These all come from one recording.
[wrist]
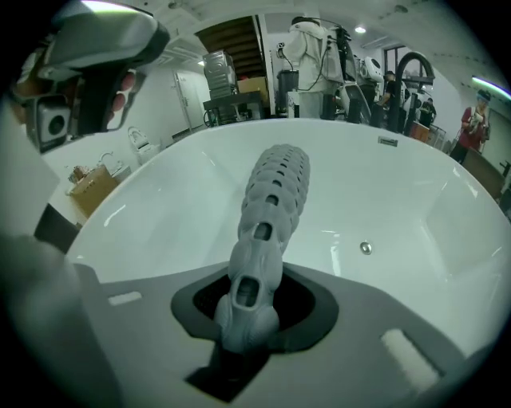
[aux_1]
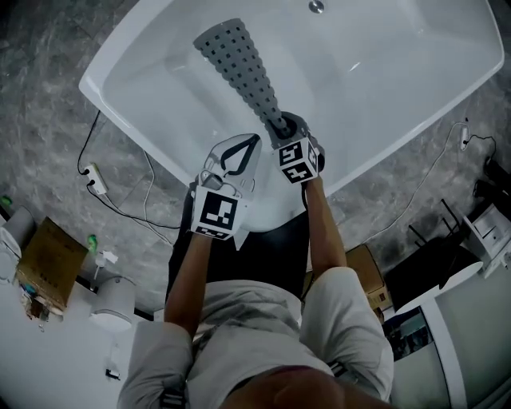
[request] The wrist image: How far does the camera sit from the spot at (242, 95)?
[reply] 1.5 metres.
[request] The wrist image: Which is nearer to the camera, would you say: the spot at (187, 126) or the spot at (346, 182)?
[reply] The spot at (346, 182).
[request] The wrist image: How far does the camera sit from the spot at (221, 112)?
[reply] 2.2 metres.
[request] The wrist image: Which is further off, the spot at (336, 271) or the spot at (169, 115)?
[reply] The spot at (169, 115).
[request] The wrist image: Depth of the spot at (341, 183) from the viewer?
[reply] 0.4 metres.
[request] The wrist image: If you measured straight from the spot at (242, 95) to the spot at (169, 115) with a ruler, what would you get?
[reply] 2.4 metres.
